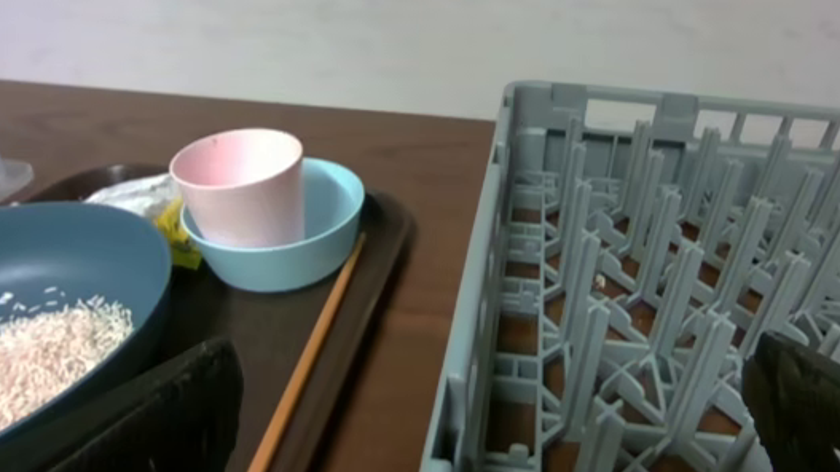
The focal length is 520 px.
Input: Relative to my fingertips, how far to the side is the stick (centimetres)? Roughly is fine.
Output: left: 10 centimeters
Input: Identify whether the cup is left or right of the gripper in the image.
Output: left
Input: What advance is still needed to bring the fingertips level with the stick (centimetres)? Roughly is fine.
Output: 16 centimeters
